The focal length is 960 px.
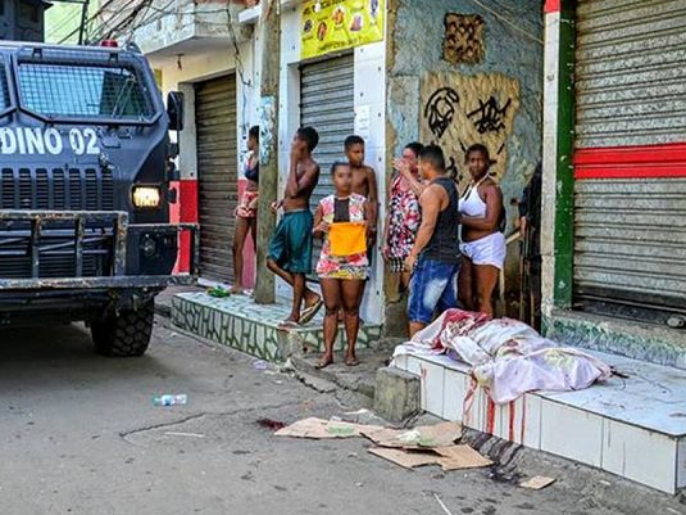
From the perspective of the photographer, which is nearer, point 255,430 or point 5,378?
point 255,430

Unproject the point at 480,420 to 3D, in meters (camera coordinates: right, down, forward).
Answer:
(0.80, 0.95, 5.66)

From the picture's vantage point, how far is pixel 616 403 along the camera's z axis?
4977 millimetres

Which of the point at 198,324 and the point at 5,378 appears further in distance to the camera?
the point at 198,324

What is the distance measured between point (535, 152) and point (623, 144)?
2567 millimetres

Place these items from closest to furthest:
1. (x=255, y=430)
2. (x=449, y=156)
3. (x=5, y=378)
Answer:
(x=255, y=430), (x=5, y=378), (x=449, y=156)

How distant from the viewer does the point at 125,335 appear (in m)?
7.92

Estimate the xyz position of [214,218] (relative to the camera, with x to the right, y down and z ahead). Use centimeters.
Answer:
(-171, -51, 1265)

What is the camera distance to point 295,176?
824cm

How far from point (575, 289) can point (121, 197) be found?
338 centimetres

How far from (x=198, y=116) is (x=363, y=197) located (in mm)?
6151

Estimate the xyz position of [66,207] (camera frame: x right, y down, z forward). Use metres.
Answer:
(-2.01, -0.36, 6.87)

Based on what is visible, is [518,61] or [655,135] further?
[518,61]

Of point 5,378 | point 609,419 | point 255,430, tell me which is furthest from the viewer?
point 5,378

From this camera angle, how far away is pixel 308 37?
9.57 m

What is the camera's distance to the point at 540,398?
206 inches

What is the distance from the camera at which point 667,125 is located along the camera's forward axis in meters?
6.13

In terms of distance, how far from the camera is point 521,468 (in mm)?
5186

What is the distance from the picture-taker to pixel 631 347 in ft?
20.4

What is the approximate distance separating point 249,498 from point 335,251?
2.83 metres

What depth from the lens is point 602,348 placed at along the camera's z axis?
646cm

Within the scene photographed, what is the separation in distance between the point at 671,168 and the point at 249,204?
5.17 m

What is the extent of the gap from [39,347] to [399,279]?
332 centimetres
